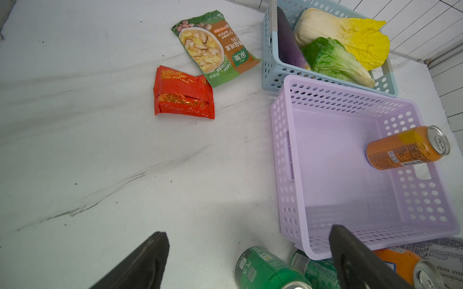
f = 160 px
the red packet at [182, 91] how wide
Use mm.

66 millimeters

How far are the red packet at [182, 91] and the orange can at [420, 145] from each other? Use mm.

416 millimeters

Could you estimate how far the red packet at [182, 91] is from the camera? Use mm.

266 millimeters

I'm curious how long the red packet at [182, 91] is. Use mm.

98 millimeters

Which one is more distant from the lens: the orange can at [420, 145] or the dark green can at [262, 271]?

The orange can

